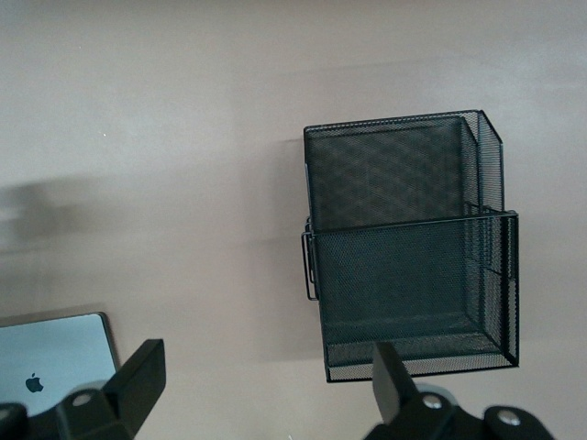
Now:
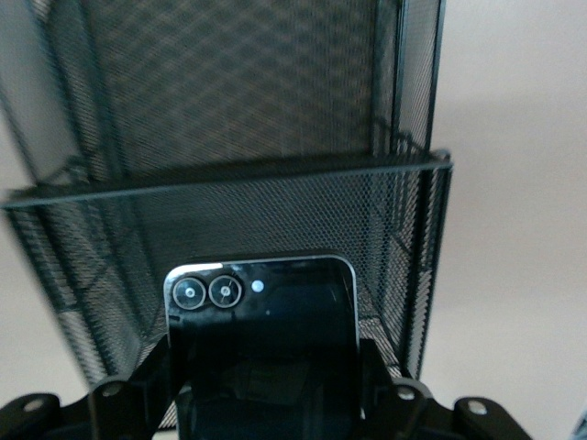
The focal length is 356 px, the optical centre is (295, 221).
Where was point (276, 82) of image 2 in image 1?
[405, 184]
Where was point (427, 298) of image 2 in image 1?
[515, 295]
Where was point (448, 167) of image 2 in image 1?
[515, 217]
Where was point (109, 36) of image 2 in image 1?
[319, 165]
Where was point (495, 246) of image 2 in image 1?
[563, 289]
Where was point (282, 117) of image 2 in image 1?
[408, 203]
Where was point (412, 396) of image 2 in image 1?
on the gripper
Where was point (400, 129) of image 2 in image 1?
[484, 204]
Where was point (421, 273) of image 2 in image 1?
[509, 281]
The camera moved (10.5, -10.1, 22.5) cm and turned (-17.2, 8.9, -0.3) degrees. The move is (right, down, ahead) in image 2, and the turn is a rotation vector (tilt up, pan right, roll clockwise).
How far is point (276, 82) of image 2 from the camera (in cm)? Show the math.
In image 1: (405, 184)
Lens distortion: small
Corrected for the turn = (405, 184) rotated by (17.2, -8.9, 0.3) degrees = (353, 73)
Shift in x = 353 - 276 = 77 px
Pixels from centre = 353 - 295 = 58 px
Depth = (focal length × move right - pixels from centre × move ahead) / shift = (356 × 10.5 - 58 × 22.5) / 77 = (3738 - 1305) / 77 = 2433 / 77 = 31.6 cm
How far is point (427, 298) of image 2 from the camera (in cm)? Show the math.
In image 1: (515, 295)
Lens distortion: small
Corrected for the turn = (515, 295) rotated by (17.2, -8.9, 0.3) degrees = (442, 186)
Shift in y = 186 - 298 = -112 px
Pixels from centre = 186 - 221 = -35 px
Depth = (focal length × move down - pixels from centre × move ahead) / shift = (356 × (-10.1) - (-35) × 22.5) / (-112) = (-3595.6 - (-787.5)) / (-112) = -2808.1 / (-112) = 25.1 cm
